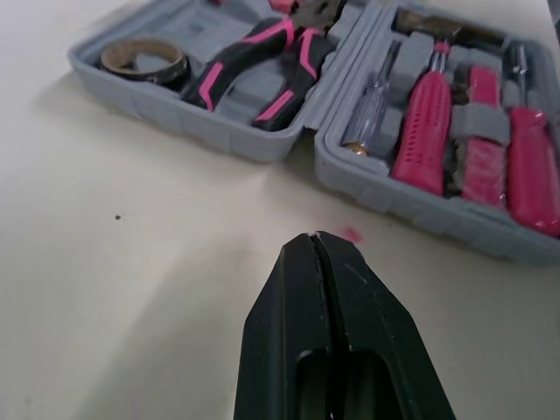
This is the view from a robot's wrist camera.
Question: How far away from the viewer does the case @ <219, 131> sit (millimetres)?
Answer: Somewhere near 150 millimetres.

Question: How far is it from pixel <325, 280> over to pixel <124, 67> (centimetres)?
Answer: I get 16.0 centimetres.

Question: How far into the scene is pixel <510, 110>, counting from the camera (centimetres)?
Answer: 18.9 centimetres or so.

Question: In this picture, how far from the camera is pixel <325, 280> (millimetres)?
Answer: That's 72 millimetres.

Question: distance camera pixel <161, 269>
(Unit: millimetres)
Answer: Its depth is about 126 millimetres.

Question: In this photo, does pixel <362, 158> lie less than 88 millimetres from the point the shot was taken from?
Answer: No

